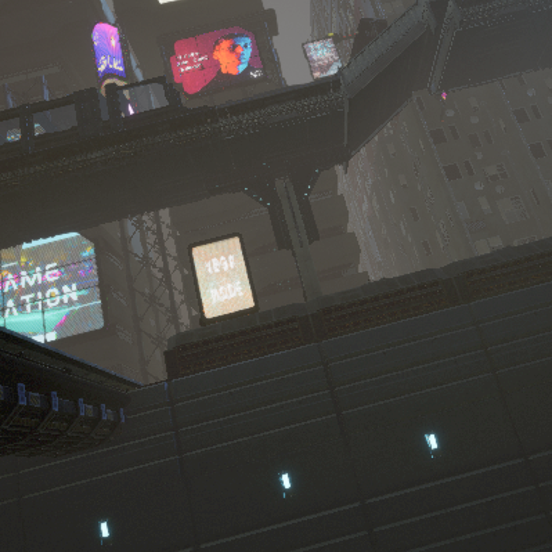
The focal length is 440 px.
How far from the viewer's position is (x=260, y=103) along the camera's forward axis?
22.3m

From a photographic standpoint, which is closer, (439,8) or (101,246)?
(439,8)

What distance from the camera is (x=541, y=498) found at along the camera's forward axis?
1374cm

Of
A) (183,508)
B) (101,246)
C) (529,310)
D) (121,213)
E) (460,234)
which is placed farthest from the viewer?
(101,246)

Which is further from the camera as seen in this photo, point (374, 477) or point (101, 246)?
point (101, 246)

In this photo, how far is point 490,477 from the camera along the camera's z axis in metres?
14.0

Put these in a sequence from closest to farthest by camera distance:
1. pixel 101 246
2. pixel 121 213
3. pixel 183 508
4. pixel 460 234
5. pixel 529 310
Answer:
1. pixel 183 508
2. pixel 529 310
3. pixel 121 213
4. pixel 460 234
5. pixel 101 246

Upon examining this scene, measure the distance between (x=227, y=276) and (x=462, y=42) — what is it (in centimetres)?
1879

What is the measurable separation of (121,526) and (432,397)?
1212cm

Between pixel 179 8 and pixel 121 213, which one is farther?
pixel 179 8

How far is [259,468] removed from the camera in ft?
50.3

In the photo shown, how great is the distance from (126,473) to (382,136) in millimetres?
35494

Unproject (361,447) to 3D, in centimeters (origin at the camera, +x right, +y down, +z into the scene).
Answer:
(314, 627, 1517)

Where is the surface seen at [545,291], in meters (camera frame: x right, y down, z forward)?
(10.50, 0.63, 16.44)

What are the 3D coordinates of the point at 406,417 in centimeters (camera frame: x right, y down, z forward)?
(476, 517, 1521)

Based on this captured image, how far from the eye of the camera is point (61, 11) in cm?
4173

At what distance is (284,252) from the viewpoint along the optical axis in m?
30.5

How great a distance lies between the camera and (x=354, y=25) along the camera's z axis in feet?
135

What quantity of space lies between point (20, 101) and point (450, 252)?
3630 cm

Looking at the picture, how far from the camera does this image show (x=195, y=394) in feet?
54.4

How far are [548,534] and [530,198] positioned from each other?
23624mm

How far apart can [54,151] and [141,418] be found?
43.9 feet

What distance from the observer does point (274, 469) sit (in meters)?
15.3
